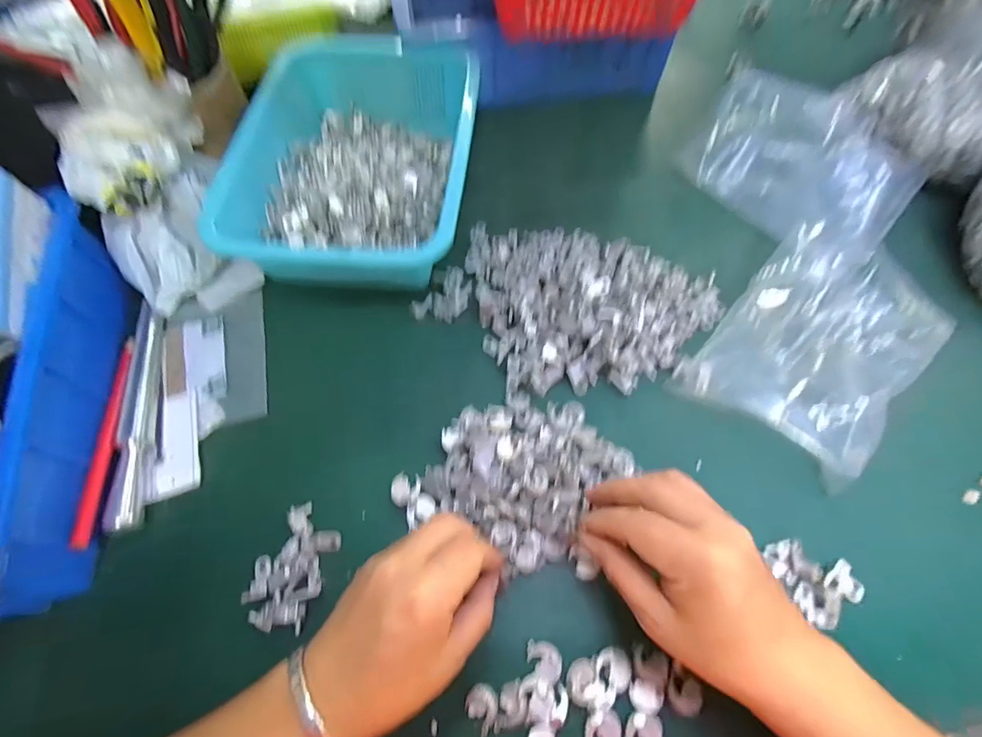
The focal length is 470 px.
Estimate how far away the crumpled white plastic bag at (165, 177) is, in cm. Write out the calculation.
Endpoints: (92, 41), (198, 315)
Actual span ~ 23.5 cm
Apparent span = sqrt((198 - 92)**2 + (315 - 41)**2) = 294 px
Depth = focal length * actual span / apparent span = 470 * 23.5 / 294 = 37.6 cm
